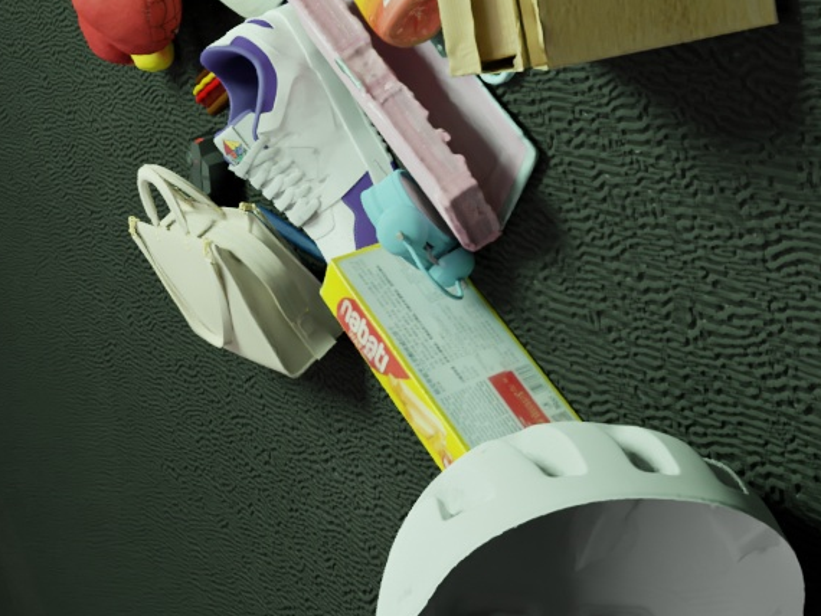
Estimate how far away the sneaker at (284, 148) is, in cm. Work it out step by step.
Edges: (228, 32), (370, 246)
Actual span parallel to the image plane ≈ 19.9 cm
Apparent span = √((370 − 228)² + (246 − 32)²) = 257 px
Focal length ≈ 1320 px
Depth = focal length × actual span / apparent span = 1320 × 19.9 / 257 = 102.2 cm
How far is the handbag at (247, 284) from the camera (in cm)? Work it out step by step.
Edges: (137, 172), (322, 357)
Actual span parallel to the image plane ≈ 22.8 cm
Apparent span = √((322 − 137)² + (357 − 172)²) = 262 px
Depth = focal length × actual span / apparent span = 1320 × 22.8 / 262 = 114.9 cm
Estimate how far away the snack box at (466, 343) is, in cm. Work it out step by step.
Edges: (370, 246), (502, 437)
Actual span parallel to the image plane ≈ 16.3 cm
Apparent span = √((502 − 370)² + (437 − 246)²) = 232 px
Depth = focal length × actual span / apparent span = 1320 × 16.3 / 232 = 92.7 cm
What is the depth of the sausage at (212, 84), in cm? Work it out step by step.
Edges: (230, 30), (213, 116)
Actual span parallel to the image plane ≈ 7.7 cm
Apparent span = √((230 − 213)² + (116 − 30)²) = 88 px
Depth = focal length × actual span / apparent span = 1320 × 7.7 / 88 = 115.5 cm
